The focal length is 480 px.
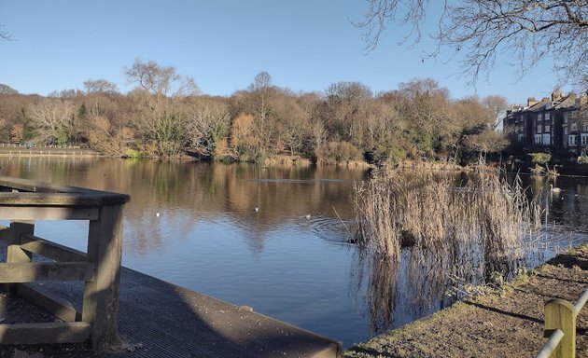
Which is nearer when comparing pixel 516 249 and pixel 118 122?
pixel 516 249

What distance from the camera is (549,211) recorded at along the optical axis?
2064cm

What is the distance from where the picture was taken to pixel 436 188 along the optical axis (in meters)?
11.8

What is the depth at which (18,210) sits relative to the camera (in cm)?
326

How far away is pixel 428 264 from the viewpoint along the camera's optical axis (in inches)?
429

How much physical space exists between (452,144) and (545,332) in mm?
54255

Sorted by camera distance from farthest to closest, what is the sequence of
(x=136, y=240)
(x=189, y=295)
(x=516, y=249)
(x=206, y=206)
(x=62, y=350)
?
(x=206, y=206), (x=136, y=240), (x=516, y=249), (x=189, y=295), (x=62, y=350)

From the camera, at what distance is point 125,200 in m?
3.53

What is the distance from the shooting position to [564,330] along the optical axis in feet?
8.08

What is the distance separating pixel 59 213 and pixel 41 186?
880 mm

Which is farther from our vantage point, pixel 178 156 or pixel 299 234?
pixel 178 156

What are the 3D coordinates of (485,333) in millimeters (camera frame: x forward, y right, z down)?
(4988, 1996, 1607)

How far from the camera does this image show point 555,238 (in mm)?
14539

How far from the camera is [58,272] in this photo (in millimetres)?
3318

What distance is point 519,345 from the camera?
4.65 m

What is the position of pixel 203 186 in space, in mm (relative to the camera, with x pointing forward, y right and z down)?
(27484, -5163, 455)

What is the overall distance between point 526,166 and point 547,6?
47.2 metres

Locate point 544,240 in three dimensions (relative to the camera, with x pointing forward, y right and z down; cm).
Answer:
(1419, 742, 181)

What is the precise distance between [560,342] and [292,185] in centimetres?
2820

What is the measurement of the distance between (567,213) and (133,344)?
829 inches

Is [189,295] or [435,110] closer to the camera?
[189,295]

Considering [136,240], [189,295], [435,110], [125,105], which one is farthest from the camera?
[125,105]

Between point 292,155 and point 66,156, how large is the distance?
2842 cm
